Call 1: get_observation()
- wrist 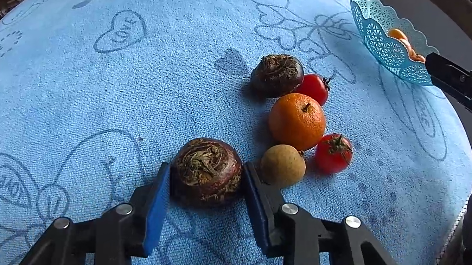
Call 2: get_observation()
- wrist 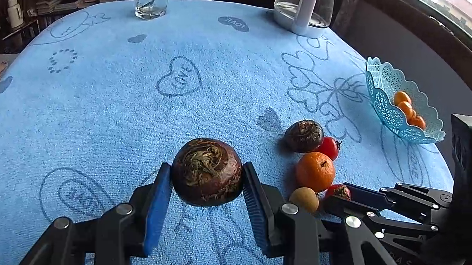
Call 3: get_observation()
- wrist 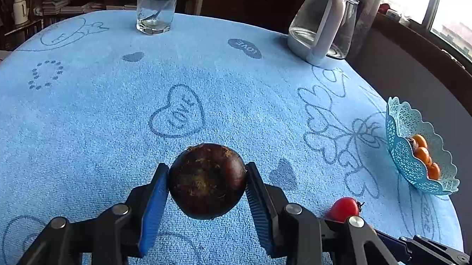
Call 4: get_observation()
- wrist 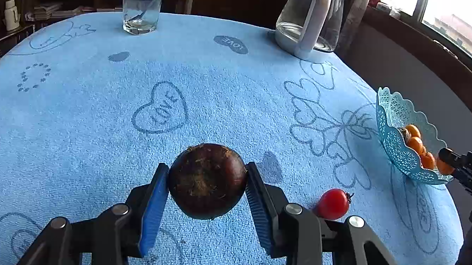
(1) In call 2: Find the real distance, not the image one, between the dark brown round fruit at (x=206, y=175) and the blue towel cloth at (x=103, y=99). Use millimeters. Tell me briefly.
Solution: Best guess: 183mm.
